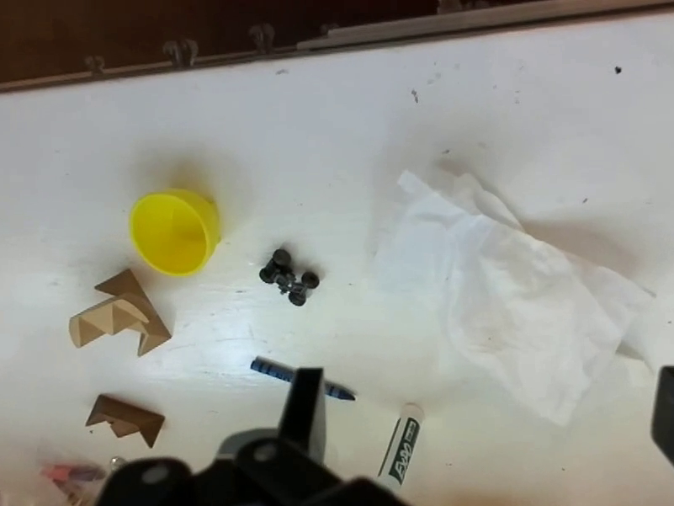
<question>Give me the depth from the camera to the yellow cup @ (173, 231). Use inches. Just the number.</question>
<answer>16.9</answer>
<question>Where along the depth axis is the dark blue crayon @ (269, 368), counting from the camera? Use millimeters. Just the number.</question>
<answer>496</answer>
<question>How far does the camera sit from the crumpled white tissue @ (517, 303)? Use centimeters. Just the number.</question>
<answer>42.1</answer>
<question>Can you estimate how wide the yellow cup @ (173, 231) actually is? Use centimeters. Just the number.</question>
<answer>6.2</answer>
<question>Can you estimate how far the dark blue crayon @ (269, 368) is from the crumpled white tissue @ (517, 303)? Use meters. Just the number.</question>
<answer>0.203</answer>
